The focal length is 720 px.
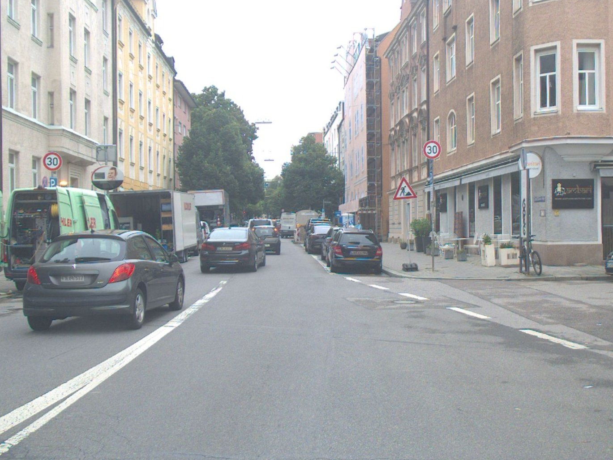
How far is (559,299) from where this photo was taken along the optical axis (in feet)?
47.8

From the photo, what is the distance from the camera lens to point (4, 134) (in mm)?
29171

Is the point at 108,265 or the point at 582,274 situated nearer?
the point at 108,265

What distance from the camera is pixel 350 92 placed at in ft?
236

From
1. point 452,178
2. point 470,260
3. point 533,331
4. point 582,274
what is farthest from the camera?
point 452,178

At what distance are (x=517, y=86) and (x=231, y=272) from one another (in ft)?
37.6

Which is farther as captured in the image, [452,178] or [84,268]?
[452,178]

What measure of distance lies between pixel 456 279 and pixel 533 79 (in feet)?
23.8

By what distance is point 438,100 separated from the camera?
127 ft

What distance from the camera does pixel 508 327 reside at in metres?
11.0

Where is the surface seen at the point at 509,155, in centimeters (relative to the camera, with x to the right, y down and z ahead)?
(745, -261, 2625)

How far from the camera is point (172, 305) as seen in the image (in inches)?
530

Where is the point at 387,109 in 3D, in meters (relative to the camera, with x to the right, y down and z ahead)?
(6.71, -9.46, 59.43)

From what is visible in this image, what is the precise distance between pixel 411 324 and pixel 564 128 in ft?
44.9

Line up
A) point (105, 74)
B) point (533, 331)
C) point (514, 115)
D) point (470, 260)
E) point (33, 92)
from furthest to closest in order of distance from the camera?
point (105, 74)
point (33, 92)
point (470, 260)
point (514, 115)
point (533, 331)

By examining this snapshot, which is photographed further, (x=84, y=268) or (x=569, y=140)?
(x=569, y=140)

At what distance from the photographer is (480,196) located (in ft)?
101

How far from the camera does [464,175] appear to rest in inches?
1285

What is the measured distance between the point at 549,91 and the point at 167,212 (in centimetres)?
1532

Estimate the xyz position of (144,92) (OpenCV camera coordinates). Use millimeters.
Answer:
(-13042, -10526, 58838)

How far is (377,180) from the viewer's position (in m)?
62.5

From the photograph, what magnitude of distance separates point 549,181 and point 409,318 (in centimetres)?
1265

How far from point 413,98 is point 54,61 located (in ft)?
71.9
